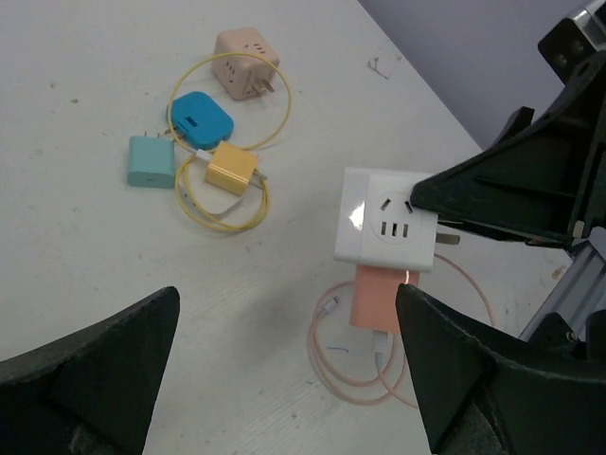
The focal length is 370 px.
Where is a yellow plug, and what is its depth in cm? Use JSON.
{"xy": [230, 170], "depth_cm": 35.8}
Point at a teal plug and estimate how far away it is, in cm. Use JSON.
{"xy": [150, 154], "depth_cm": 35.0}
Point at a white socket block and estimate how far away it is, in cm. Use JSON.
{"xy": [382, 231], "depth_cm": 21.7}
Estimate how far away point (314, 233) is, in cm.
41.7
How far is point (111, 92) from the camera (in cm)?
39.3
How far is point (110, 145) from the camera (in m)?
0.366
